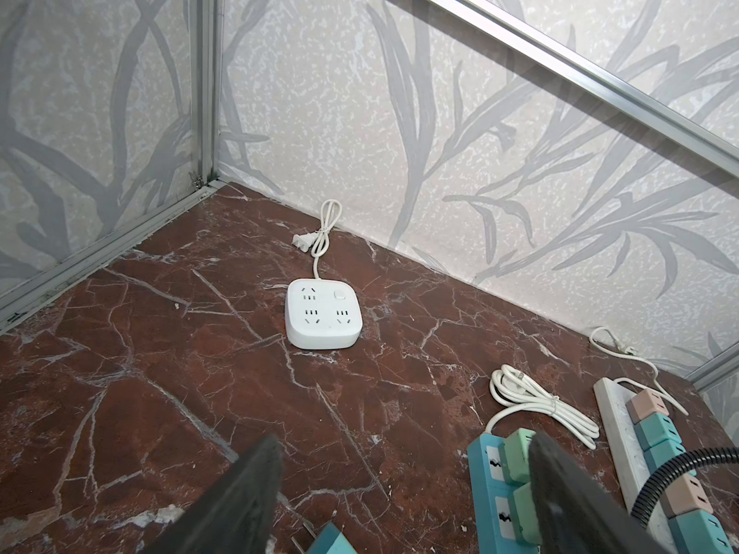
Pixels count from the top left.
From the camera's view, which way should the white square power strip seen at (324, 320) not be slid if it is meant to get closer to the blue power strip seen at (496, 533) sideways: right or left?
left
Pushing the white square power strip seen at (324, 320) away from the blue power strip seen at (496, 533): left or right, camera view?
left
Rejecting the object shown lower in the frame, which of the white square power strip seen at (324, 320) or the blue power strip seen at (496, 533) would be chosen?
the white square power strip
